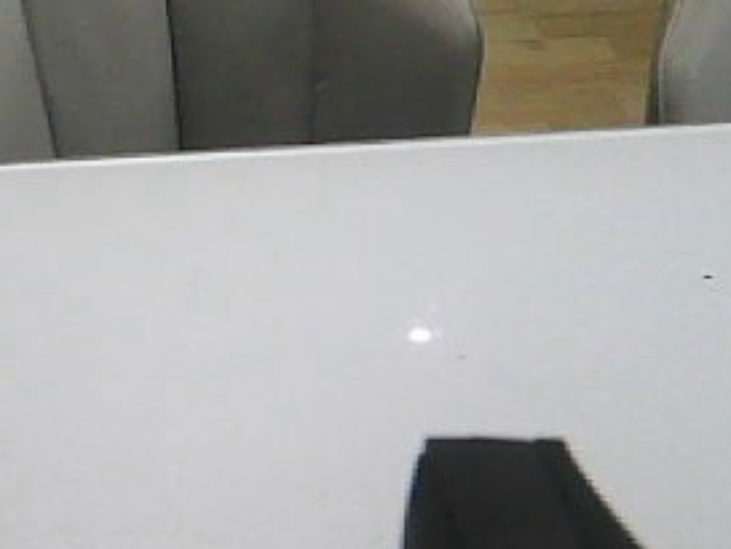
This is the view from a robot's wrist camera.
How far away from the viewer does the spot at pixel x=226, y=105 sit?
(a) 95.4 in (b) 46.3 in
b

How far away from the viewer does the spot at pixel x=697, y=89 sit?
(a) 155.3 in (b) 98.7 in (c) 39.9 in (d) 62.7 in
c

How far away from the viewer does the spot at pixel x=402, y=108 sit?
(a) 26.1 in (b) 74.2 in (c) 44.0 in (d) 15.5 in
c

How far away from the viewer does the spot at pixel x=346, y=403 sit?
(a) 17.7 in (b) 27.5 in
b

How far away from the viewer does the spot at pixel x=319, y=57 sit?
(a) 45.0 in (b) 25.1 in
a

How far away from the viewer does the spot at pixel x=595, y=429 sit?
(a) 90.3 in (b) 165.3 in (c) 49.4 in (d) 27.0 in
d

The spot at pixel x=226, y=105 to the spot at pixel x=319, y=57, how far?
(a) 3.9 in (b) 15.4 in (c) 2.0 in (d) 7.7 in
a

